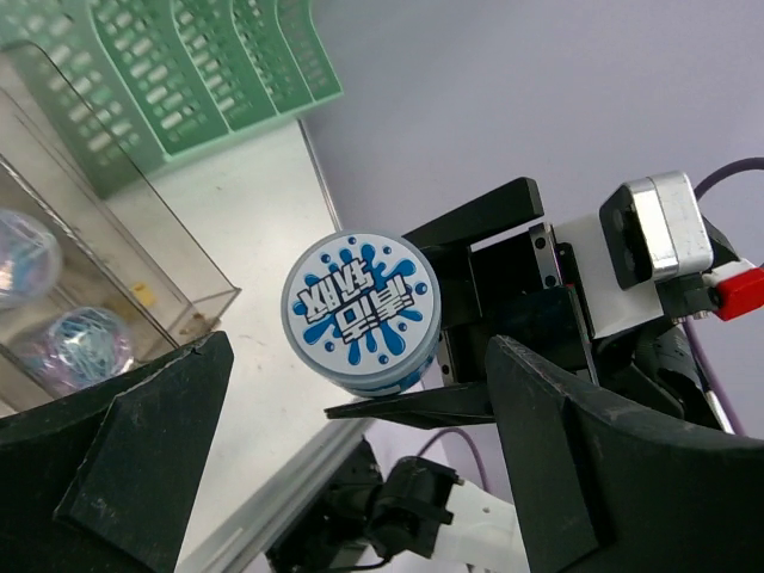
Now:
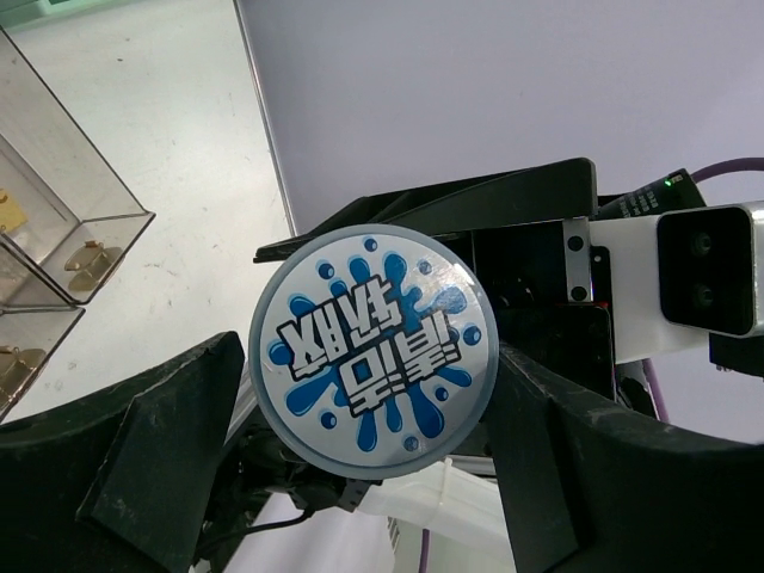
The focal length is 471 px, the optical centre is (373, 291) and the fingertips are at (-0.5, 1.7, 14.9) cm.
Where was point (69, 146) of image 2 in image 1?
[184, 249]
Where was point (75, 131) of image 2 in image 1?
[188, 238]
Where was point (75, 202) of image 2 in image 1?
[188, 289]
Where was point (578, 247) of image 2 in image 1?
[542, 245]
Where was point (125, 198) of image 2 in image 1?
[220, 280]
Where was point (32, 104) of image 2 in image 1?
[161, 223]
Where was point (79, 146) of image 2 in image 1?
[190, 248]
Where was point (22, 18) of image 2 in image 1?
[153, 167]
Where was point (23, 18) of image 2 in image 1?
[154, 167]
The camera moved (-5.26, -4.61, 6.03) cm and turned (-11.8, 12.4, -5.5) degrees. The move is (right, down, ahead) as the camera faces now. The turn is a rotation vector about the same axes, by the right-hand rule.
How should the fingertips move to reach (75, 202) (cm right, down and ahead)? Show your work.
Same point in image 1: (188, 289)
Lens distortion: small
Without the rotation = (188, 289) rotated by (11.8, -12.4, 5.5) degrees = (56, 158)
Shift in y = 158 − 202 = -44 px
Pixels from centre = 158 − 291 = -133 px
Depth = (focal length × move down − pixels from centre × move ahead) / shift = (471 × (-4.61) − (-133) × 6.03) / (-44) = (-2171.31 − (-801.99)) / (-44) = -1369.32 / (-44) = 31.1 cm
Right of the camera ≈ -19.9 cm
Down from the camera ≈ -6.0 cm
From the fingertips = (right, down, depth) − fingertips = (-19.9, -6.0, 31.1) − (-0.5, 1.7, 14.9) = (-19.4, -7.7, 16.2) cm
Between the fingers? no
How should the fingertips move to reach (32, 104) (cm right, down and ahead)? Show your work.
Same point in image 1: (161, 223)
Lens distortion: small
Without the rotation = (161, 223) rotated by (11.8, -12.4, 5.5) degrees = (18, 71)
Shift in y = 71 − 104 = -33 px
Pixels from centre = 71 − 291 = -220 px
Depth = (focal length × move down − pixels from centre × move ahead) / shift = (471 × (-4.61) − (-220) × 6.03) / (-33) = (-2171.31 − (-1326.6)) / (-33) = -844.71 / (-33) = 25.6 cm
Right of the camera ≈ -18.8 cm
Down from the camera ≈ -10.3 cm
From the fingertips = (right, down, depth) − fingertips = (-18.8, -10.3, 25.6) − (-0.5, 1.7, 14.9) = (-18.3, -12.0, 10.7) cm
Between the fingers? no
